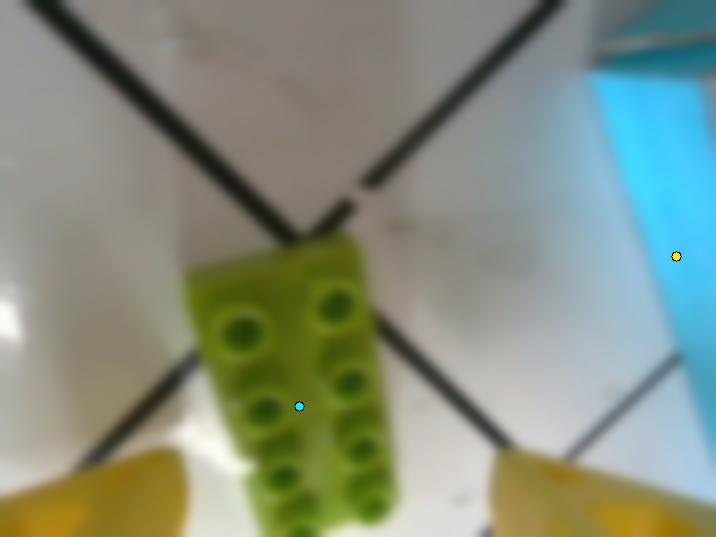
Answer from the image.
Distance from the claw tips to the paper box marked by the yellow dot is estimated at 8.7 cm.
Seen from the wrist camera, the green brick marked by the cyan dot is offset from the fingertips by 0.7 cm left.
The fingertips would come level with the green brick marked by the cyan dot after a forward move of 1.0 cm.
